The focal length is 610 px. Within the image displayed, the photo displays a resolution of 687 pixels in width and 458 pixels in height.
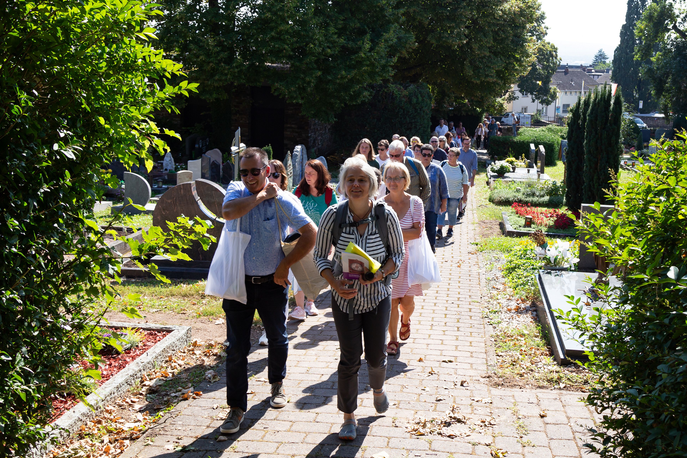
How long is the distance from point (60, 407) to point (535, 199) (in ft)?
46.8

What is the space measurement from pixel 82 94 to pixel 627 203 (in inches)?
117

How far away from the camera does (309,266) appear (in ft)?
18.0

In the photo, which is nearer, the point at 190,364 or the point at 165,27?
the point at 190,364

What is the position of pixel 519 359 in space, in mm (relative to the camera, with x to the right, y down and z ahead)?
(1825, 1349, 6223)

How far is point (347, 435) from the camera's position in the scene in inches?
176

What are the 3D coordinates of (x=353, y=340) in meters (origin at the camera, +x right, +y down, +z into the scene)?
(0.08, 0.82, 4.45)

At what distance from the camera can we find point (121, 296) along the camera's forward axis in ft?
24.6

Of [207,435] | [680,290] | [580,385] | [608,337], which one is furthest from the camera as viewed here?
[580,385]

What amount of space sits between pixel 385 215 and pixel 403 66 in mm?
29524

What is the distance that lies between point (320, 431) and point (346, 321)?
3.07ft

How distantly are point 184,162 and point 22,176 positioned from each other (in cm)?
2267

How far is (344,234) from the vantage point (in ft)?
14.8

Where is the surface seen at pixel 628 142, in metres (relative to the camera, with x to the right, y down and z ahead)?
(19.44, -5.89, 40.96)

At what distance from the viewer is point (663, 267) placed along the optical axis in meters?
2.80

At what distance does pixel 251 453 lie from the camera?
14.3ft

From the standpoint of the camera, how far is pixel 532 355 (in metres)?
6.34

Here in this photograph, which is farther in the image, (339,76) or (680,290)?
(339,76)

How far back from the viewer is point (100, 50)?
325 centimetres

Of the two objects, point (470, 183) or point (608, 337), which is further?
point (470, 183)

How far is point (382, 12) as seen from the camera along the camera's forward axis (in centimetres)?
2512

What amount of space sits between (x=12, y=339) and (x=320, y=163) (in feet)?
15.2

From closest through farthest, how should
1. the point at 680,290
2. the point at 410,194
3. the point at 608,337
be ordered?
the point at 680,290 < the point at 608,337 < the point at 410,194
